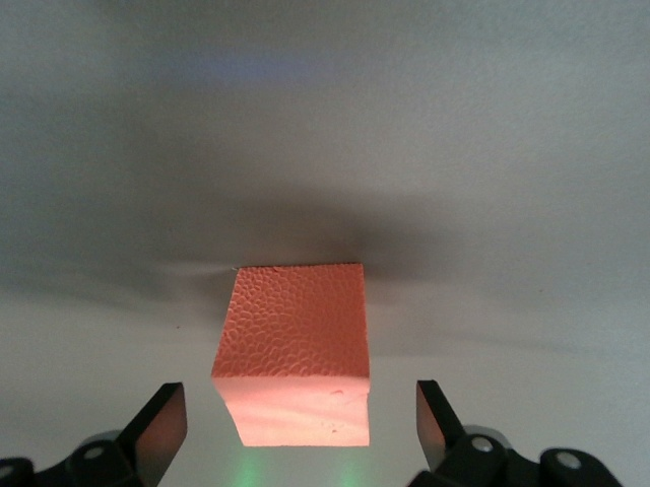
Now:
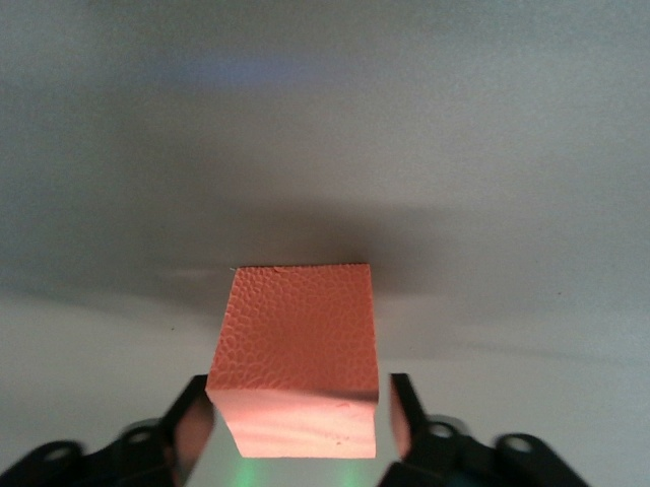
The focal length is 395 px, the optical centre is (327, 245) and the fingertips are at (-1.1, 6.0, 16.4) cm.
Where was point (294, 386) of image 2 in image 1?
[292, 374]
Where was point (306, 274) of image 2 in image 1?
[303, 273]
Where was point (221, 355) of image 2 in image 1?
[225, 346]
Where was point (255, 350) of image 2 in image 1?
[256, 342]
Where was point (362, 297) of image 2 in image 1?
[355, 294]
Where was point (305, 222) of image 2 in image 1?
[303, 223]
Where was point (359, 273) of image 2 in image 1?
[352, 272]
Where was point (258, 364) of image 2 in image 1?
[259, 354]
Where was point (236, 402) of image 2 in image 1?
[237, 389]
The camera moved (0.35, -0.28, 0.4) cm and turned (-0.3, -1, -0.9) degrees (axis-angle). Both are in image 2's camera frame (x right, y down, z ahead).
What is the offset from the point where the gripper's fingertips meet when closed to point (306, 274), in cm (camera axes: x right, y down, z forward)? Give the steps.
Same point in image 1: (303, 273)
Lens distortion: small
Without the rotation = (303, 273) rotated by (0.3, 1, 0.9) degrees = (310, 271)
Parallax in x = 310 - 306 = 4 px, too small to triangulate
Estimated depth ≈ 18.1 cm
Right of the camera = (x - centre x) · depth / focal length = (306 - 327) · 18.1 / 395 = -1.0 cm
Down from the camera = (y - centre y) · depth / focal length = (274 - 245) · 18.1 / 395 = 1.3 cm
From the fingertips = (right, down, depth) - fingertips = (-1.0, 1.3, 18.1) - (-1.1, 6.0, 16.4) = (0.1, -4.7, 1.7) cm
Between the fingers? no
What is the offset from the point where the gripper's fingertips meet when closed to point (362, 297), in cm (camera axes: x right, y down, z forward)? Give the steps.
Same point in image 1: (355, 294)
Lens distortion: small
Without the rotation = (355, 294) rotated by (0.3, 1, 0.9) degrees = (361, 292)
Parallax in y = 292 - 297 = -5 px, too small to triangulate
Estimated depth ≈ 16.7 cm
Right of the camera = (x - centre x) · depth / focal length = (362 - 327) · 16.7 / 395 = 1.5 cm
Down from the camera = (y - centre y) · depth / focal length = (297 - 245) · 16.7 / 395 = 2.2 cm
From the fingertips = (right, down, depth) - fingertips = (1.5, 2.2, 16.7) - (-1.1, 6.0, 16.4) = (2.6, -3.8, 0.3) cm
Between the fingers? no
